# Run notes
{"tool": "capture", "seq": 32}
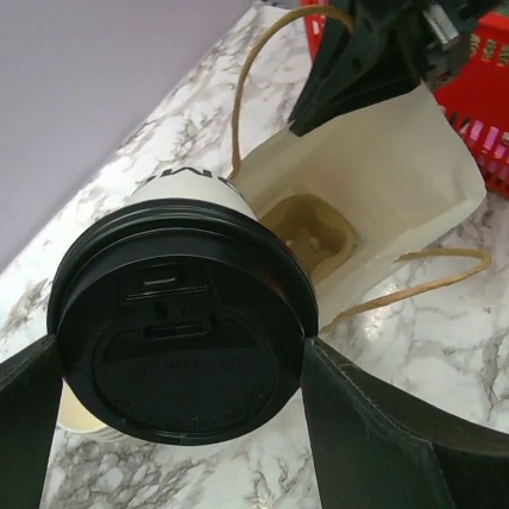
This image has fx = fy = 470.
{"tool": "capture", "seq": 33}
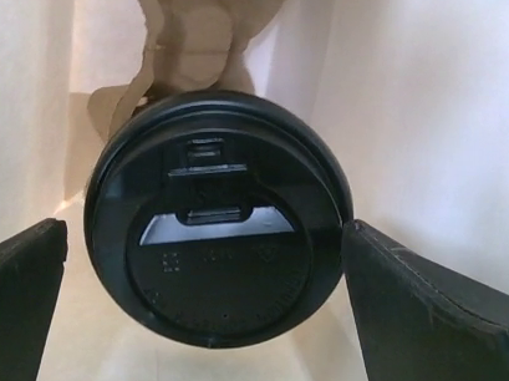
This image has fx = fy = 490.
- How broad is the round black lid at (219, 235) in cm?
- 8 centimetres
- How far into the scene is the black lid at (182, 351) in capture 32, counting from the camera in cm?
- 14 centimetres
